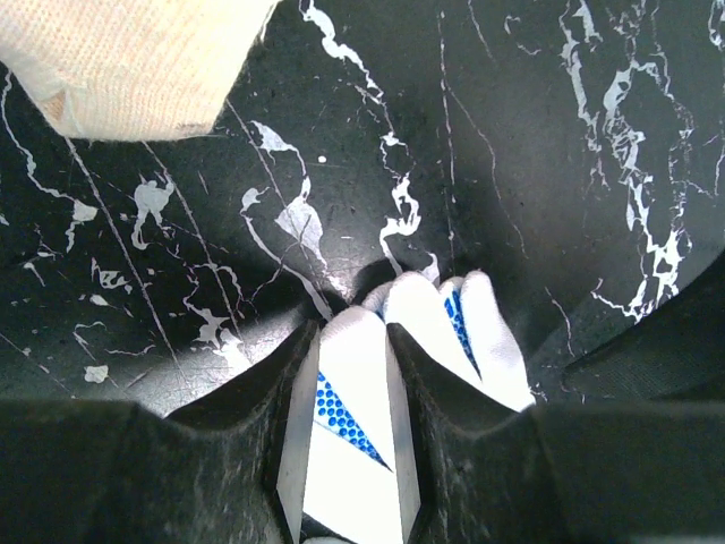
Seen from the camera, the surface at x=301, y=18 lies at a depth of 139 mm.
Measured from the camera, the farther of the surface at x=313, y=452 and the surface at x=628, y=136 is the surface at x=628, y=136.
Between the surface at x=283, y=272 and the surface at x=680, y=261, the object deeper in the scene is the surface at x=680, y=261.
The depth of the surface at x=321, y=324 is 168 mm.
